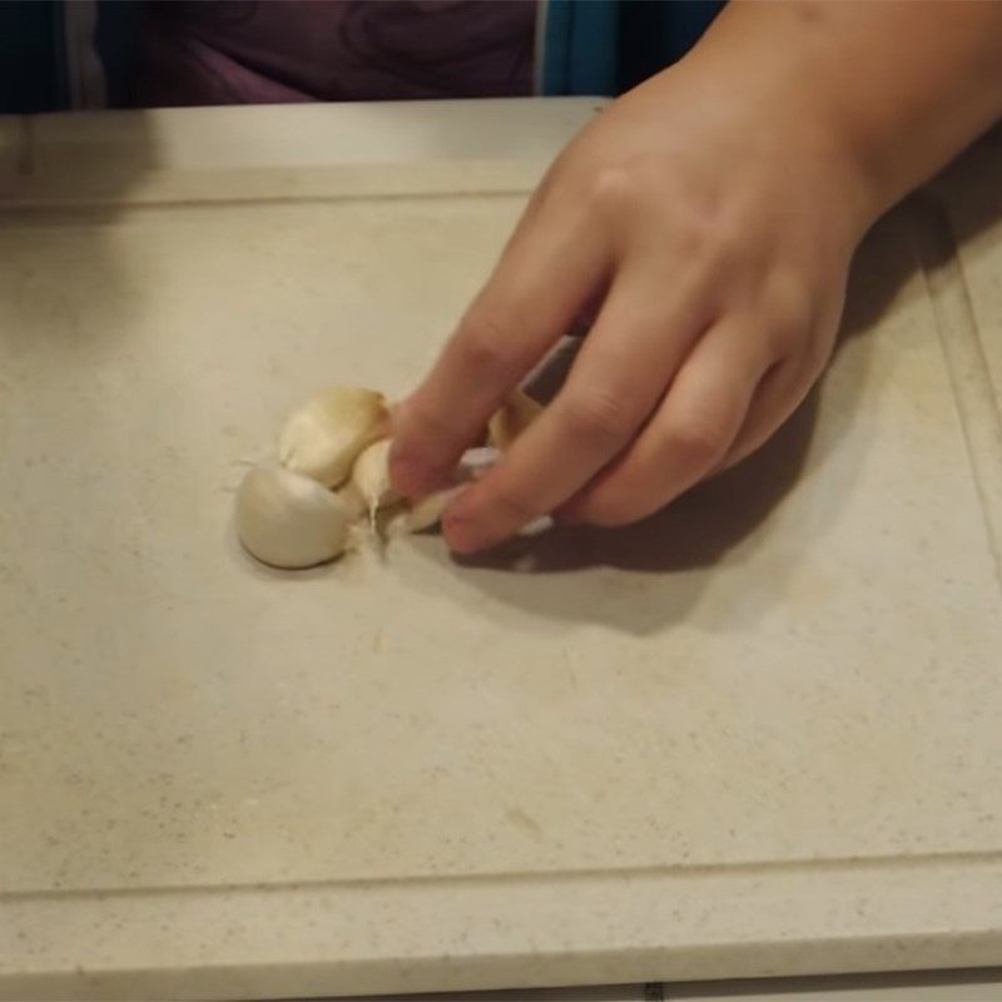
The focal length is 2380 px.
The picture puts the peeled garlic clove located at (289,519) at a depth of 53.4 cm.
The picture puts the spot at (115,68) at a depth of 65.8 cm.
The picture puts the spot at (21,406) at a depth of 56.4 cm.
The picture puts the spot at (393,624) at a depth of 53.0 cm.
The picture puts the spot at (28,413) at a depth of 56.2 cm.
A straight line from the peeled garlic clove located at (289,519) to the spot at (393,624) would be 3.3 cm long.
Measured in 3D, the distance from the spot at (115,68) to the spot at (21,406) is 13.6 cm.
